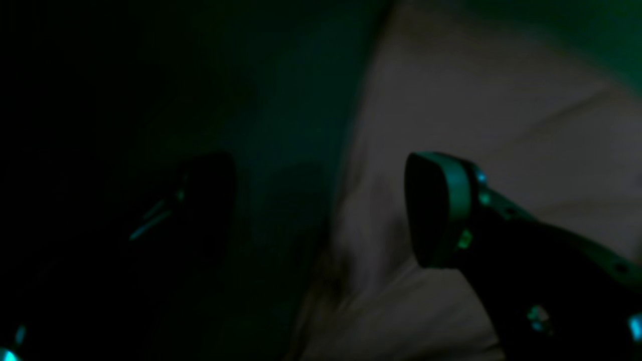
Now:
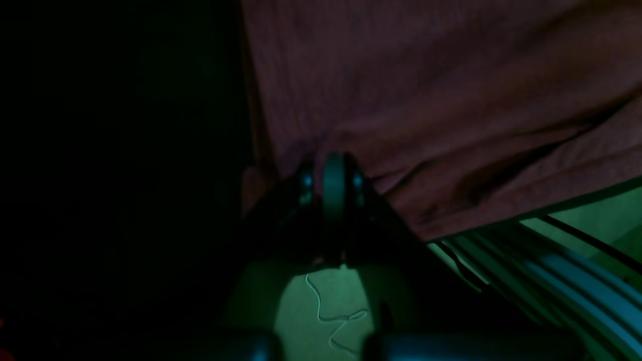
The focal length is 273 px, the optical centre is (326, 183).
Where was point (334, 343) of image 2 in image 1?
out of view
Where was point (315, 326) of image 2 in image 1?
out of view
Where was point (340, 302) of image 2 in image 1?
out of view
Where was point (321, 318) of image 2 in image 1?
out of view
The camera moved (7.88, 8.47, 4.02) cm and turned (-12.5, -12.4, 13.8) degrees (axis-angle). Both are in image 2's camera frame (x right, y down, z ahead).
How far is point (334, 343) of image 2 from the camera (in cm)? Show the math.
Same point in image 1: out of view, so can't triangulate
Estimated depth ≈ 125.9 cm
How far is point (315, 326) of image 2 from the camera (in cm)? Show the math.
Same point in image 1: out of view, so can't triangulate
Estimated depth ≈ 120.5 cm
